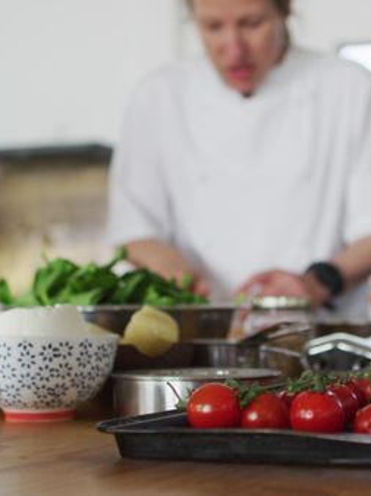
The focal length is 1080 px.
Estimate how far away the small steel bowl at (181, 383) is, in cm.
90.2
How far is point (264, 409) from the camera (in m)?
0.688
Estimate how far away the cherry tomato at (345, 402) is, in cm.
72.0
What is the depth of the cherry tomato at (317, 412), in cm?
67.0
